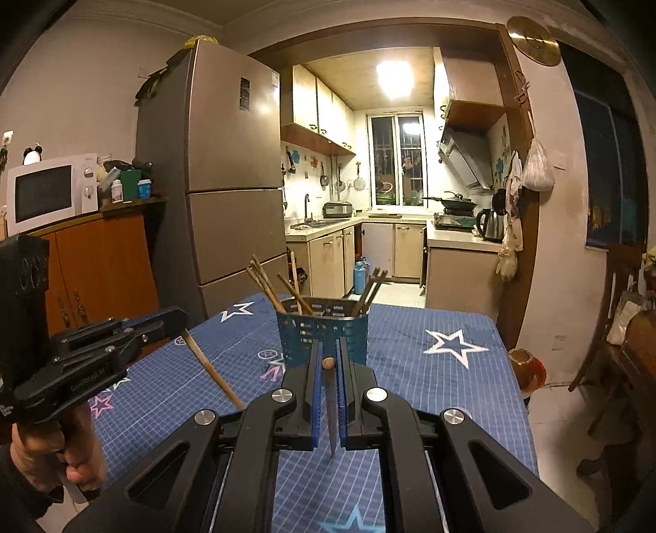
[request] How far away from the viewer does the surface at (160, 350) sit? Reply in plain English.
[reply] About 0.51 metres.
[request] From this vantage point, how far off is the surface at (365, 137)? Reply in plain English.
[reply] Maybe 3.05 metres.
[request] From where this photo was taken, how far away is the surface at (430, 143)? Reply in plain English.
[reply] About 2.81 metres from the camera.
